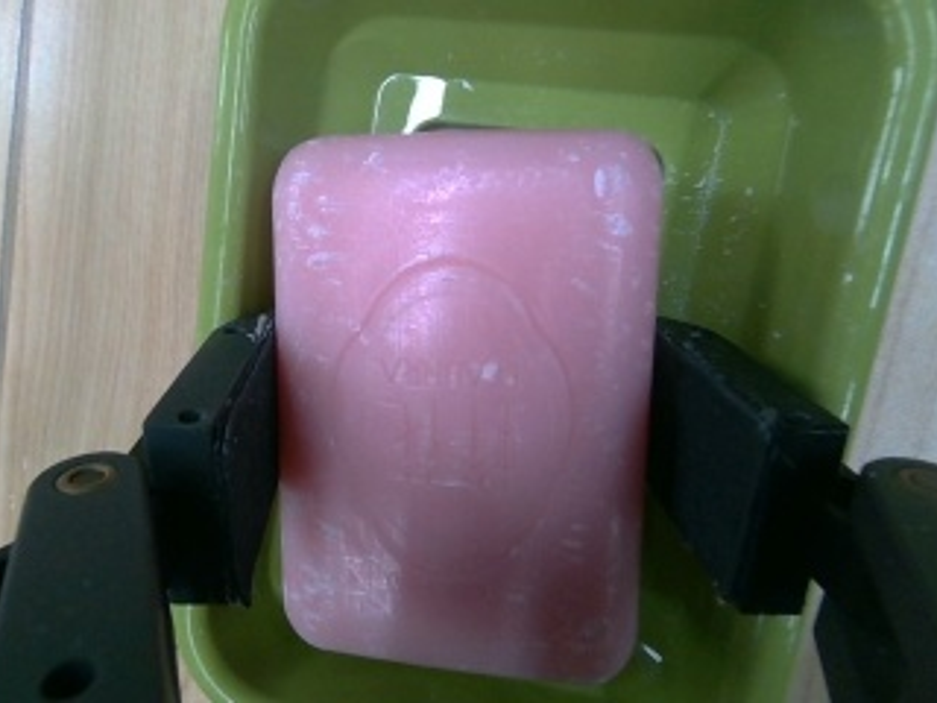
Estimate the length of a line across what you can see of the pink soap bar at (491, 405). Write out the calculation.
Physical span ~ 4.7 cm
Edge pixels: (282, 405), (645, 405)
Apparent span = 645 - 282 = 363 px
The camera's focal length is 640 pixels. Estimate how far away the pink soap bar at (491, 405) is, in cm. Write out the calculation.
Depth = focal length * physical span / apparent span = 640 * 4.7 / 363 = 8.3 cm
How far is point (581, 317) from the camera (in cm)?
7.7
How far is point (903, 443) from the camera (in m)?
0.111
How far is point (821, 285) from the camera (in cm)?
8.1
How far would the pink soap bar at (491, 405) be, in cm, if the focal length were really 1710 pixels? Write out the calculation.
Depth = focal length * physical span / apparent span = 1710 * 4.7 / 363 = 22.1 cm
